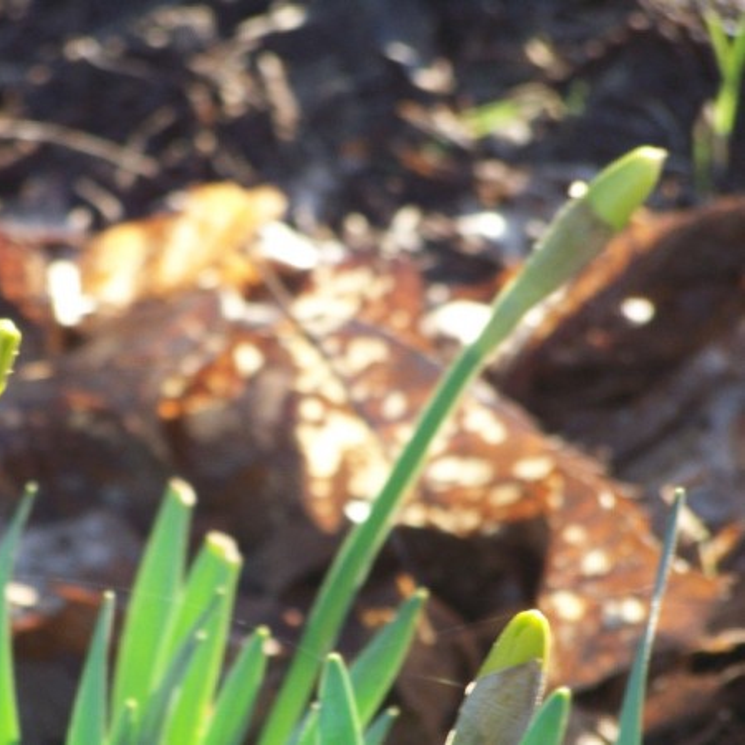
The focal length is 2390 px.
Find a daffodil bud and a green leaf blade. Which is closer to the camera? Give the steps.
Daffodil bud: at (575, 239), depth ≈ 51.9 cm
Green leaf blade: at (153, 601), depth ≈ 59.6 cm
Comparison: 51.9 < 59.6
Answer: daffodil bud
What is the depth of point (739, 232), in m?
0.881
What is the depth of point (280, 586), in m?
0.766
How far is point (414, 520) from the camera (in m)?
0.751
